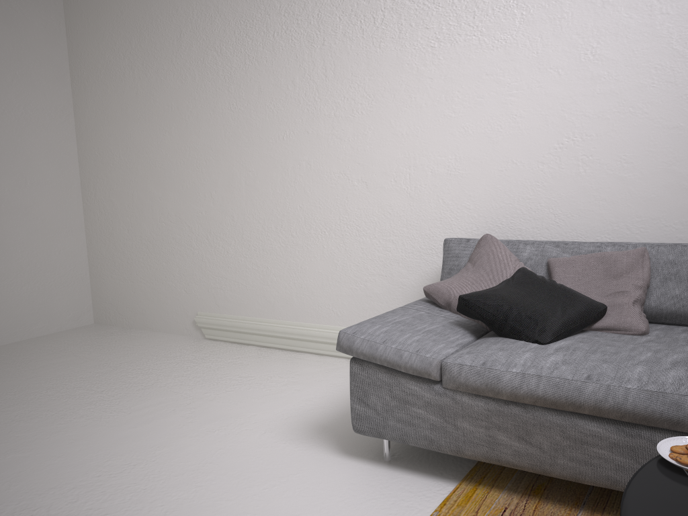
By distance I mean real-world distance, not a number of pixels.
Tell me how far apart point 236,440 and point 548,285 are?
1414 millimetres

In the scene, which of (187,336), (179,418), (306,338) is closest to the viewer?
(179,418)

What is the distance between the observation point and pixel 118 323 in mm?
4729

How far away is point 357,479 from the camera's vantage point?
2.11 meters

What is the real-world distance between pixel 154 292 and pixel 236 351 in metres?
1.01

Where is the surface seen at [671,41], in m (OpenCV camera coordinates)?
(1.28, -0.92, 2.52)

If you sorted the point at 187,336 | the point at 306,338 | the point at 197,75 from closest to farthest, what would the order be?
the point at 306,338 < the point at 197,75 < the point at 187,336

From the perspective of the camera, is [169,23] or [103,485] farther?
[169,23]

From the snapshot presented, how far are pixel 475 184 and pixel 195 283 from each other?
86.2 inches

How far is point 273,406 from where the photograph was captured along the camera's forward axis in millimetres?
2854

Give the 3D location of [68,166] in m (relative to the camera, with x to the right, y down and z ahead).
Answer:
(-2.35, -0.72, 4.67)

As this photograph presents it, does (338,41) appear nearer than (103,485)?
No

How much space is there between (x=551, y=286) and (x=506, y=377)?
0.56 meters

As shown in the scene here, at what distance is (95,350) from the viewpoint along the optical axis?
403cm

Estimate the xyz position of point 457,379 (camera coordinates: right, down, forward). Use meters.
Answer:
(0.29, 0.39, 1.94)

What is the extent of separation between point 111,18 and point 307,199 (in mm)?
2162

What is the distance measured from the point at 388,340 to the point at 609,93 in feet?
5.07

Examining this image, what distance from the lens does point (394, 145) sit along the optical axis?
10.7ft

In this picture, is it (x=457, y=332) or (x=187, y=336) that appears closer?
(x=457, y=332)

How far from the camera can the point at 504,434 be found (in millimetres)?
1888

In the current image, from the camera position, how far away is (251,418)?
2.71 metres

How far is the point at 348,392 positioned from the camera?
3.01 meters

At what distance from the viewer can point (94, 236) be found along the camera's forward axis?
15.6ft
